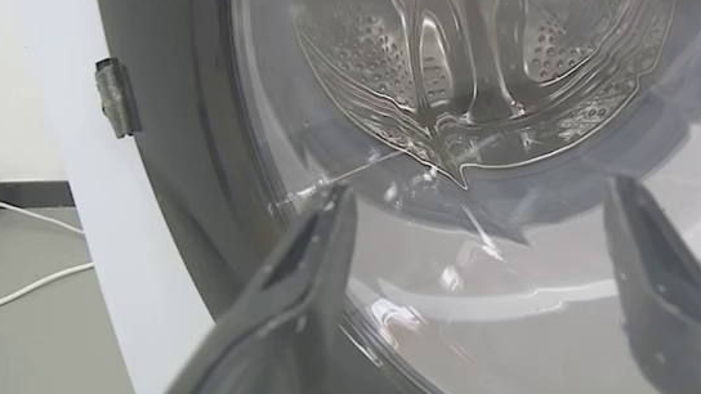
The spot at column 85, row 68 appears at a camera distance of 0.441 meters.
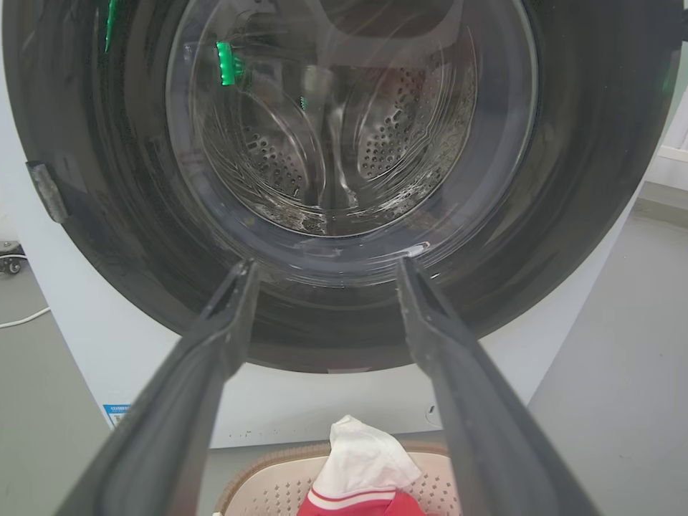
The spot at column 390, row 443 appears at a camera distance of 0.408 meters.
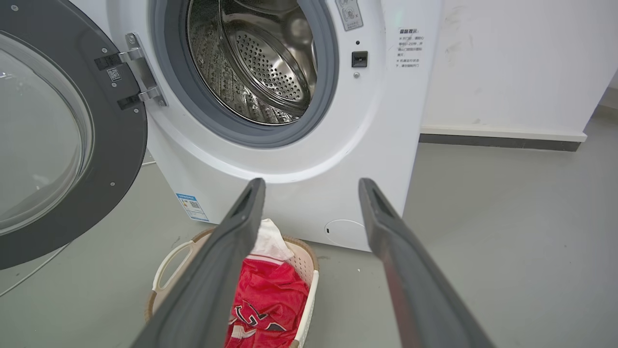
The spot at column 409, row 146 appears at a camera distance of 0.389 meters.
